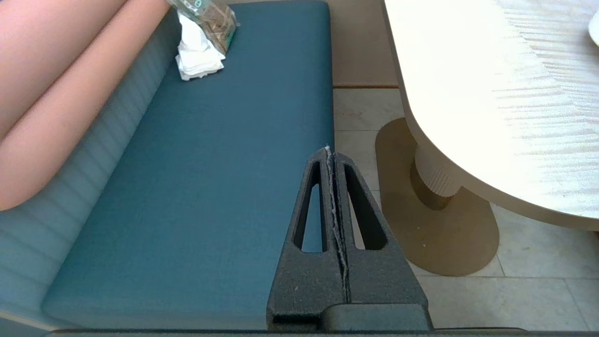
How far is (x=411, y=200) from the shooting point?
1037mm

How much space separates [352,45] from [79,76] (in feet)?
3.68

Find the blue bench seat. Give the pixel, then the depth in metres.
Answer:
(210, 187), 0.653 metres

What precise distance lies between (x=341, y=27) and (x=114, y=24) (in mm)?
949

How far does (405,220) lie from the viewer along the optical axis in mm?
992

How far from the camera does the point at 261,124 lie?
76.6cm

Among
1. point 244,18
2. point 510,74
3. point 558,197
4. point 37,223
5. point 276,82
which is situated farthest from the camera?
point 244,18

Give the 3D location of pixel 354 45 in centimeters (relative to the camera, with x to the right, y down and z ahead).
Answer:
(24.7, -57.2, 138.1)

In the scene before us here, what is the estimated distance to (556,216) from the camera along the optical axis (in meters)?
0.27

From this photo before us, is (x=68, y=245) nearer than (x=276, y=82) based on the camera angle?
Yes

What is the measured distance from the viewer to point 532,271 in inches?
34.50

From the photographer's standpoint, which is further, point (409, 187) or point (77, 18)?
point (409, 187)

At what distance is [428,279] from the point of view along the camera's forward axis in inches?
34.88

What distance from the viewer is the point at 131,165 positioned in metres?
0.70

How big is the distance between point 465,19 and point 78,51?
2.221 feet

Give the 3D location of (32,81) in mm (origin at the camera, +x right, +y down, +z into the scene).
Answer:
(-416, -140, 470)

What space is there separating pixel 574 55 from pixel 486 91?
0.16m

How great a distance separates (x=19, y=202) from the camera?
0.45 m
